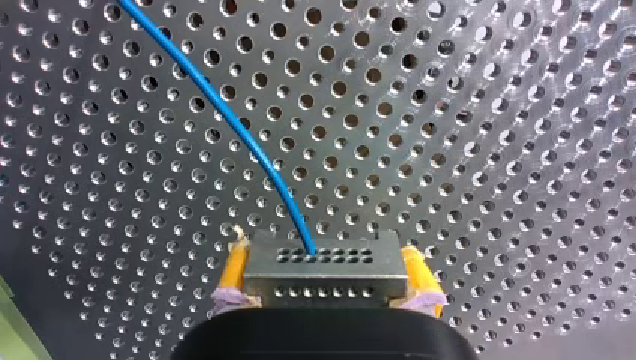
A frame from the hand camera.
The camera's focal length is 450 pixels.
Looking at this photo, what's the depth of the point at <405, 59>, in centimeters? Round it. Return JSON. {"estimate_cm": 25}
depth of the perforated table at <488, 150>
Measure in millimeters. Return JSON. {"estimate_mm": 264}
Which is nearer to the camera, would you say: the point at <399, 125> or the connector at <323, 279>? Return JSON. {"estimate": "connector at <323, 279>"}
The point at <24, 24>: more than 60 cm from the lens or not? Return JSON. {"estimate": false}
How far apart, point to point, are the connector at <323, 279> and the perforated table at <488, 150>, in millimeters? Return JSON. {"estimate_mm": 187}
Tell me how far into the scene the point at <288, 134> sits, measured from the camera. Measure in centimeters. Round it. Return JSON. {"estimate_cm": 27}
